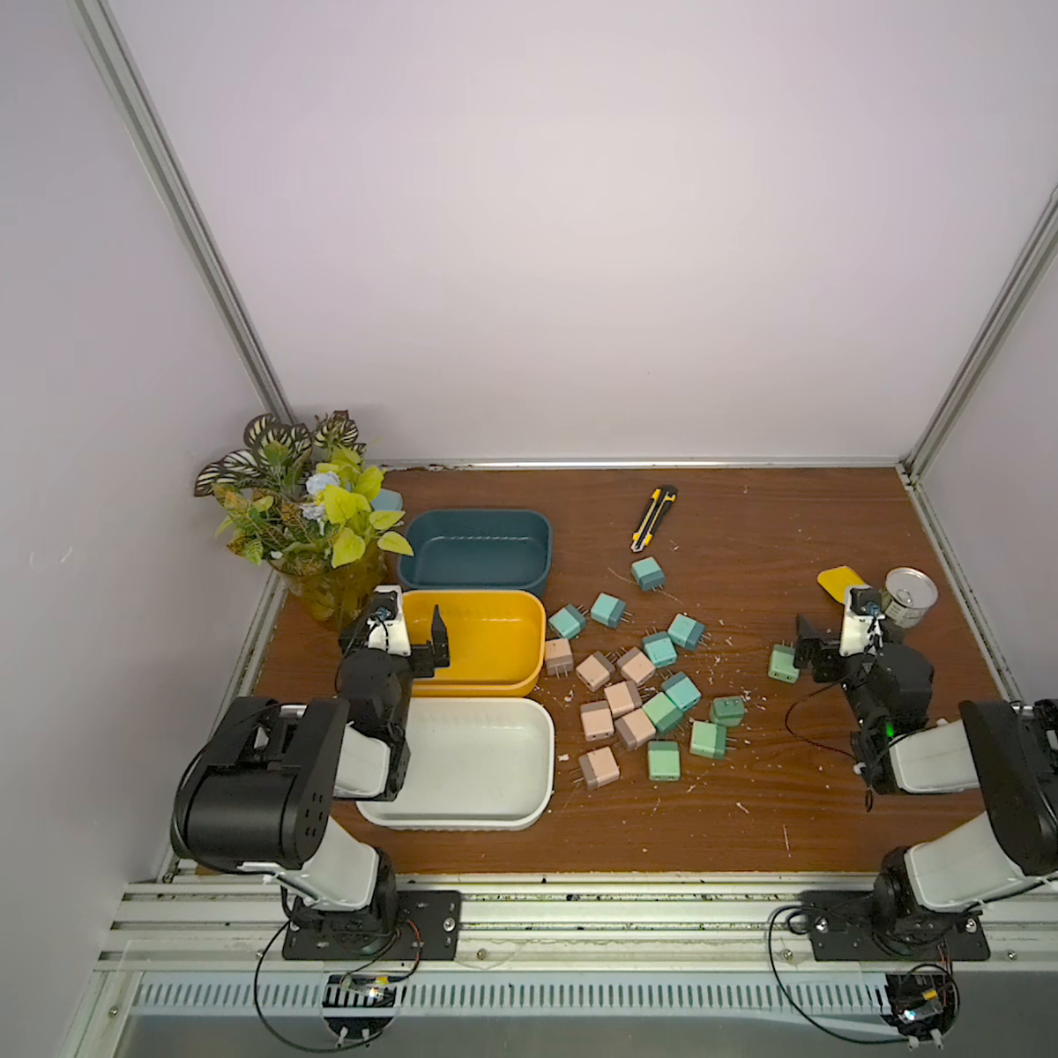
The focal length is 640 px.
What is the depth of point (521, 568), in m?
1.090
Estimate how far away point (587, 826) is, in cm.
82.2
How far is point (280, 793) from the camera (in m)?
0.461
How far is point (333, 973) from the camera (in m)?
0.727
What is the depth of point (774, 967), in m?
0.716
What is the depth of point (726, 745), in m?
0.861
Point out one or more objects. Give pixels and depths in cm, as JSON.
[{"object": "yellow black utility knife", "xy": [661, 500], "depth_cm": 115.6}, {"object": "potted green plant", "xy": [311, 506], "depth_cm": 82.6}, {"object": "teal storage bin", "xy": [449, 547], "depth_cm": 110.5}, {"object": "teal plug", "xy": [649, 573], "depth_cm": 104.4}]
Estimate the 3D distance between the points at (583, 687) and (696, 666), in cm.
17.5
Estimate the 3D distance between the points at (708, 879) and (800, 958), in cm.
12.5
